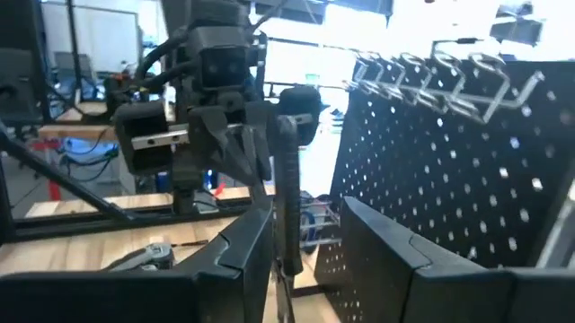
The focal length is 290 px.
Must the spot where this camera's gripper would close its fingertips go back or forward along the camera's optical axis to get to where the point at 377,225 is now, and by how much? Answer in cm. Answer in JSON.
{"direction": "back", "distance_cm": 3.0}

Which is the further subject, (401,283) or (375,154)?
(375,154)

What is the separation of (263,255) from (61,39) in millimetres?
4262

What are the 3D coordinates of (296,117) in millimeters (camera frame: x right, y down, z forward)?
(11, -42, 297)

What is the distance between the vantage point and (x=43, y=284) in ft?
0.11

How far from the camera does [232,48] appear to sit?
9.89 inches

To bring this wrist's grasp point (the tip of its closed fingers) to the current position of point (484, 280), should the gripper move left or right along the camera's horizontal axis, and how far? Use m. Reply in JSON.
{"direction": "right", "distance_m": 0.017}

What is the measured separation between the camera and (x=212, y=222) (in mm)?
760

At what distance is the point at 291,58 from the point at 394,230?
15.790 feet

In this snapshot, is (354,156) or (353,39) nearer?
(354,156)

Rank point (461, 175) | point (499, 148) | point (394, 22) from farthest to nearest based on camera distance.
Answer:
1. point (394, 22)
2. point (461, 175)
3. point (499, 148)

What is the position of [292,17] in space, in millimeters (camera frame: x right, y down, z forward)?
(99, -2211, 4536)

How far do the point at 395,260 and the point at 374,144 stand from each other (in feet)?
1.16

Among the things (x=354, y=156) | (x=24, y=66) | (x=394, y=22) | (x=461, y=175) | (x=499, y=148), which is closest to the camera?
(x=499, y=148)

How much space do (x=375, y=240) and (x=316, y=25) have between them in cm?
506.5

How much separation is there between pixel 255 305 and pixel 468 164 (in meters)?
0.26

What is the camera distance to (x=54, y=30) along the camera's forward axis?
3.21 meters

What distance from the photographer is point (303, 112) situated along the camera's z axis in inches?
11.72

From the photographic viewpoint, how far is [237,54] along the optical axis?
0.26 m

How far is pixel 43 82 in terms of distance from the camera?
1813 mm

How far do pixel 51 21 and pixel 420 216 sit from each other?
4.28 meters

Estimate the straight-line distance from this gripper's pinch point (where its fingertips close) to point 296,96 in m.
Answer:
0.19

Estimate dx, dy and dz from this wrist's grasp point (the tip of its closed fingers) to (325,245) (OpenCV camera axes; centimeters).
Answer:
(6.1, 13.8, 42.0)

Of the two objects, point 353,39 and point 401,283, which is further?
point 353,39

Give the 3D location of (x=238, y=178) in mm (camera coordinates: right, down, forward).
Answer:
(-38, 16, 232)

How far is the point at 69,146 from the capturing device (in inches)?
69.28

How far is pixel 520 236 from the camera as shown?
0.23 metres
